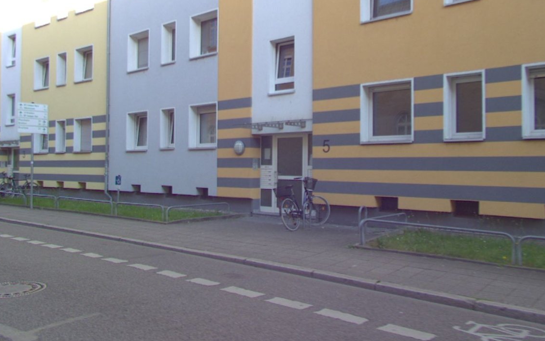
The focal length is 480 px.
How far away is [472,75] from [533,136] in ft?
5.78

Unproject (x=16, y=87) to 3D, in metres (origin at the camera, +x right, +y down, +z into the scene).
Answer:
(-12.03, -3.78, 21.97)

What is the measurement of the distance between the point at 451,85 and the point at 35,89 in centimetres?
1807

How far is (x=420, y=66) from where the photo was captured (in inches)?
408

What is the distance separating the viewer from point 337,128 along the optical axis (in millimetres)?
11646

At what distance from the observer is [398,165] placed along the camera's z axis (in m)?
10.7

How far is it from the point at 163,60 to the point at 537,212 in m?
11.7

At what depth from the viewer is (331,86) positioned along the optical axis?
1169cm

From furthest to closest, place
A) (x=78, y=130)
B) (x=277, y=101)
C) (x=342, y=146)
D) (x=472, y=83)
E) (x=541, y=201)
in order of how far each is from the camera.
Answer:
1. (x=78, y=130)
2. (x=277, y=101)
3. (x=342, y=146)
4. (x=472, y=83)
5. (x=541, y=201)

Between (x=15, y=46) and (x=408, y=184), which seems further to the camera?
(x=15, y=46)

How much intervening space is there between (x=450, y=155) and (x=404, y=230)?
1.76 meters

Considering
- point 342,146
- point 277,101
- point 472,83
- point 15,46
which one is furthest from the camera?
point 15,46

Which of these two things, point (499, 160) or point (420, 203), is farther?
point (420, 203)

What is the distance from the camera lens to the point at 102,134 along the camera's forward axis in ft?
59.1

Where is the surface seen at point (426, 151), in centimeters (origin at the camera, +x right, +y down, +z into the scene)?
(323, -40, 1030)

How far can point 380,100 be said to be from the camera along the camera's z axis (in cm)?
1141

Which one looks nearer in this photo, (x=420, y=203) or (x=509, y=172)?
(x=509, y=172)

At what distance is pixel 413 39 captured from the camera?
1045cm

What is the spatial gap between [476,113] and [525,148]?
4.16 ft

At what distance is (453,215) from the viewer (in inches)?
398

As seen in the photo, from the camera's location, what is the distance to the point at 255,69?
13.3m

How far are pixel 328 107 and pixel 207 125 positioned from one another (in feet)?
16.0

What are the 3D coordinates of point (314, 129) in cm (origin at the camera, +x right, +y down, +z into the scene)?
(104, -99, 1199)
